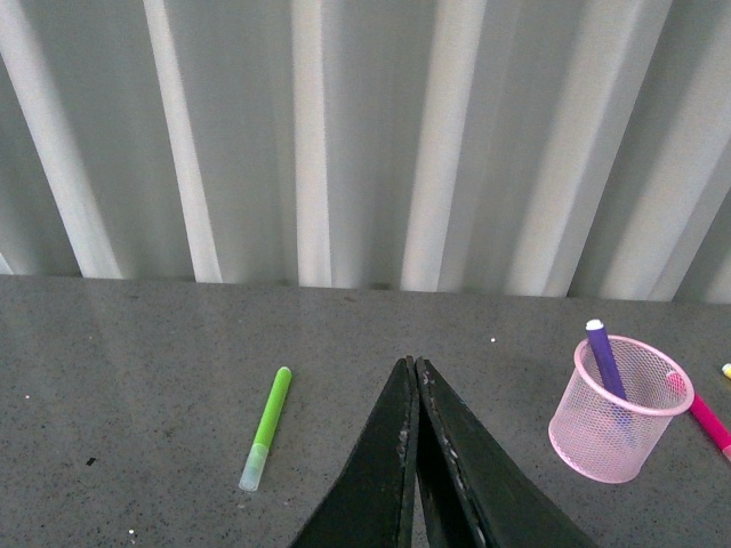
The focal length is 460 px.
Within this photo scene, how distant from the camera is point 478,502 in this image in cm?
6.1

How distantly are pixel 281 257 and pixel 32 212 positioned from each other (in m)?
0.340

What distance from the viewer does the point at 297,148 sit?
535mm

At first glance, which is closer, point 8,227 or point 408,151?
point 408,151

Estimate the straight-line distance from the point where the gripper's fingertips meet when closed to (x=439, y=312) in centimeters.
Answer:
50.8

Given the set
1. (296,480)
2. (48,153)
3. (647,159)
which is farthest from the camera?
(647,159)

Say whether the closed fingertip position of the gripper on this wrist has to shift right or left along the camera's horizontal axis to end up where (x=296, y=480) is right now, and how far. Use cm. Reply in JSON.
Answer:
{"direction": "left", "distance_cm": 6.7}

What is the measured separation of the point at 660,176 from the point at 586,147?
0.406 ft

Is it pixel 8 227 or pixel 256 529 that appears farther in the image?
pixel 8 227

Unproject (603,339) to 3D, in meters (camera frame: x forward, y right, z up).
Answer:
(0.391, 0.206, -0.051)

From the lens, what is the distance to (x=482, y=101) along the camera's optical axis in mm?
501

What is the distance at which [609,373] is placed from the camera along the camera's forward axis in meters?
0.395

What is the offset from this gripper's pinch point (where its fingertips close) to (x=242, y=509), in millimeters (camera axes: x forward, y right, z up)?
(254, -105, -159)

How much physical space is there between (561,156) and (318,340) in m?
0.366

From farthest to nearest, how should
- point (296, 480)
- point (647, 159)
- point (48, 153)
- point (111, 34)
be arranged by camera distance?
point (647, 159), point (48, 153), point (111, 34), point (296, 480)

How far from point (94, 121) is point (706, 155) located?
71.3 centimetres

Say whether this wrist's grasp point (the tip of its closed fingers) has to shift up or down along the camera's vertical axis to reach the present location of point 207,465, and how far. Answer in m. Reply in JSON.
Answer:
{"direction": "down", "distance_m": 0.137}

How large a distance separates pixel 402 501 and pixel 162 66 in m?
0.525

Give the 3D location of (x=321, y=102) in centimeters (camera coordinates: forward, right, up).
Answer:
(48.5, -4.7, 19.0)

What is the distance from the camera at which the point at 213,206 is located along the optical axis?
563mm

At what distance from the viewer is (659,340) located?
579 millimetres

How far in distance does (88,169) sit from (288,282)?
0.294m

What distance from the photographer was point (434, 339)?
0.552 meters

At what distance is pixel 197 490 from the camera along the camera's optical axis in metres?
0.368

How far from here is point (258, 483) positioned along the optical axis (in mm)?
374

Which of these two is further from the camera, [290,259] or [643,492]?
[290,259]

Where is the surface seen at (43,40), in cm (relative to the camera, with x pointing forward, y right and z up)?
(46.3, -33.0, 24.6)
